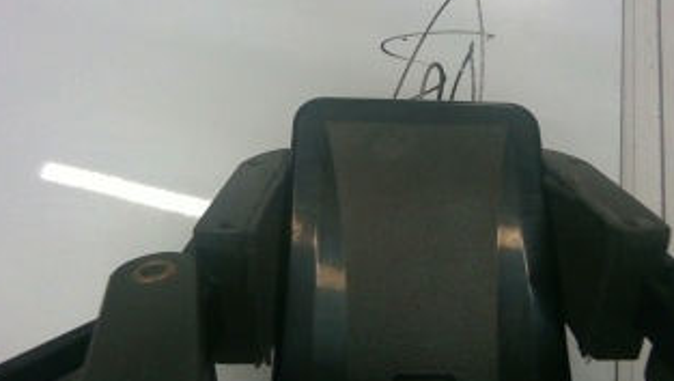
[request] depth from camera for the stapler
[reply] Not visible.
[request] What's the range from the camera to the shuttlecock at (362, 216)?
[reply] Shuttlecock not visible.
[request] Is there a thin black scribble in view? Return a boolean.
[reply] True
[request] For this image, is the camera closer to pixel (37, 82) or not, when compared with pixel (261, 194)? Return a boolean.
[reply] False
